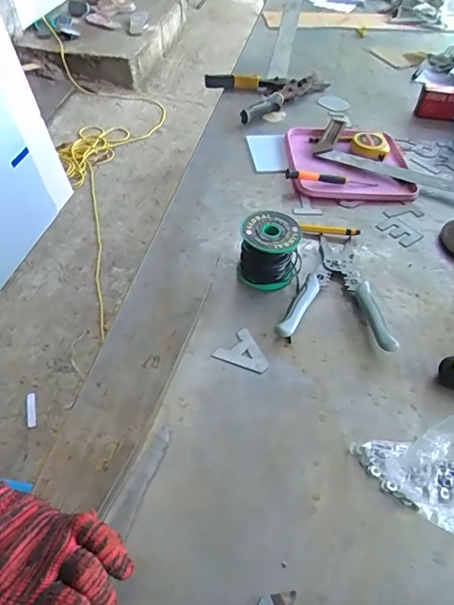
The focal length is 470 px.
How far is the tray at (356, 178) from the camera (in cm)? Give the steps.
Edge pixels: (287, 162), (407, 167)
True size across the view ≈ 19.2 cm
Apparent size = √((407 - 287)² + (167 - 162)²) = 120 px
Depth = focal length · true size / apparent size = 470 · 19.2 / 120 = 75.2 cm
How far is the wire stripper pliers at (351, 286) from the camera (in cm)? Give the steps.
Edge pixels: (274, 330), (388, 330)
True size across the view ≈ 13.8 cm
Apparent size = 388 - 274 = 114 px
Depth = focal length · true size / apparent size = 470 · 13.8 / 114 = 56.9 cm
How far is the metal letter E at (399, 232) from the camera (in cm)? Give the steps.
Edge pixels: (383, 220), (416, 243)
True size across the view ≈ 5.7 cm
Apparent size = √((416 - 383)² + (243 - 220)²) = 40 px
Depth = focal length · true size / apparent size = 470 · 5.7 / 40 = 67.0 cm
